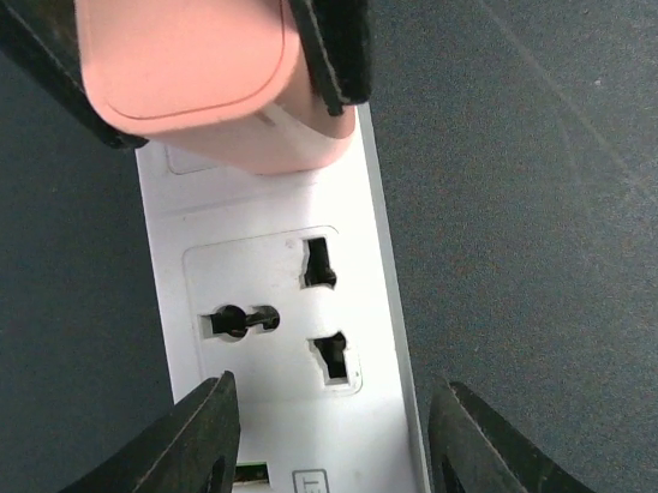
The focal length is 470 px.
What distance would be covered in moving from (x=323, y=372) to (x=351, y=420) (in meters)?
0.01

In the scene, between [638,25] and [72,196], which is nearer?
[638,25]

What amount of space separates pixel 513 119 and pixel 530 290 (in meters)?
0.04

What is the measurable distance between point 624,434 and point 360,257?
0.269ft

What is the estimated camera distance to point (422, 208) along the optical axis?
12.1cm

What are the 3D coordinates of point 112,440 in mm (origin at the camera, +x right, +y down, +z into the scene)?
(-64, 57, 138)

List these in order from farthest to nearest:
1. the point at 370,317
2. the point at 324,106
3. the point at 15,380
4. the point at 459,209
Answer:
the point at 15,380
the point at 459,209
the point at 370,317
the point at 324,106

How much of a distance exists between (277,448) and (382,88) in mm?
90

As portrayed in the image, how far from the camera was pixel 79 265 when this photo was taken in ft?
0.46

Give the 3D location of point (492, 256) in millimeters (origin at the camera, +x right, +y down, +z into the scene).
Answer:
(41, 2, 118)

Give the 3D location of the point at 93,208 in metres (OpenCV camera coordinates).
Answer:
(-0.069, -0.011, 0.138)

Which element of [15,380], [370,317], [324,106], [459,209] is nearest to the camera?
[324,106]

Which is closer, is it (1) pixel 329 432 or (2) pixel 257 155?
(2) pixel 257 155

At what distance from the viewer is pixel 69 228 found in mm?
139

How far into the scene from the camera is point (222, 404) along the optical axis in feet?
0.27

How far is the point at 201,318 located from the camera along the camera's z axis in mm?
98

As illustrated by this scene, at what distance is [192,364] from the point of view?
0.323ft

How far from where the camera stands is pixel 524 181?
11.6cm

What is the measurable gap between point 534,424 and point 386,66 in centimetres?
9.8

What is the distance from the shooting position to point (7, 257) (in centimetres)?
14.3

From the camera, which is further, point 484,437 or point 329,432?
point 329,432

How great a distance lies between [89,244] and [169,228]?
0.06 meters

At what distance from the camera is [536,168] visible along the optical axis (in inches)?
4.56
